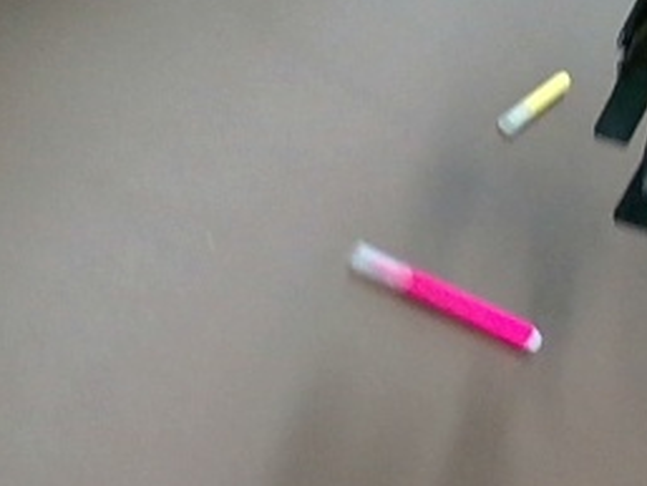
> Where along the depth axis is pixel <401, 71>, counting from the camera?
In this image, the depth of pixel <401, 71> is roughly 781 millimeters.
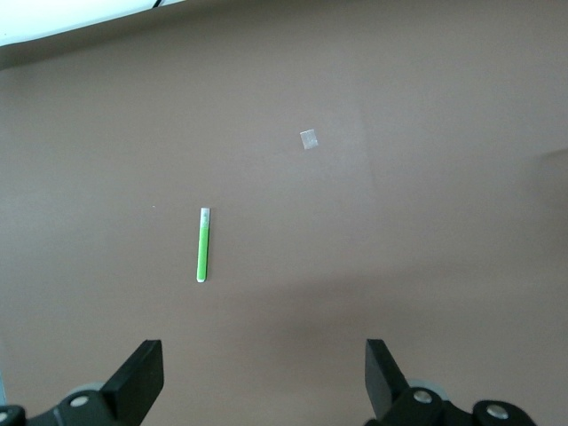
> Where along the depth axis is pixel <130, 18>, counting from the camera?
In this image, the depth of pixel <130, 18> is roughly 614 millimeters.
